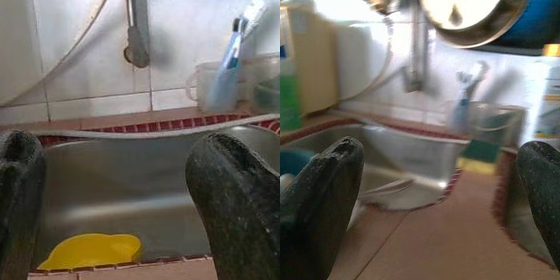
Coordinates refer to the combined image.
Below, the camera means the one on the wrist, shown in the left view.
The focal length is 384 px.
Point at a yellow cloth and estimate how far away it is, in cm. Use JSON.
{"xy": [91, 252], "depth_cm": 51.1}
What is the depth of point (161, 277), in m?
0.30
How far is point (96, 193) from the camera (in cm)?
65.4
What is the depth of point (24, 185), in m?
0.08
